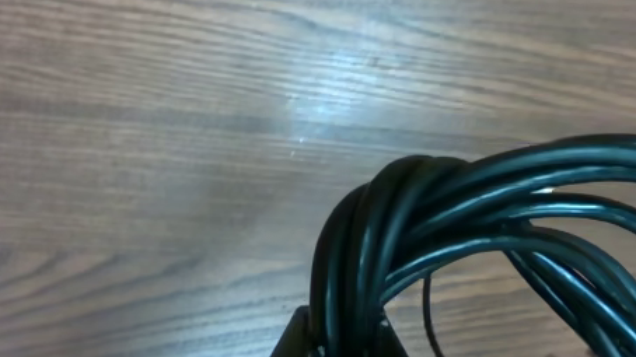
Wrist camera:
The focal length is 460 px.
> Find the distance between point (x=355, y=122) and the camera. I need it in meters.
0.298 m
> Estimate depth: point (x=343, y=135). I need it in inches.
11.7 in
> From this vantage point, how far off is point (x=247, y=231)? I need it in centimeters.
29.8 cm
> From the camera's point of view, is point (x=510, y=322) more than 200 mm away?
yes
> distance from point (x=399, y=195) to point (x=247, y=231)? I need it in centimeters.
21.7 cm
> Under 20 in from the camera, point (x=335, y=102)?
yes
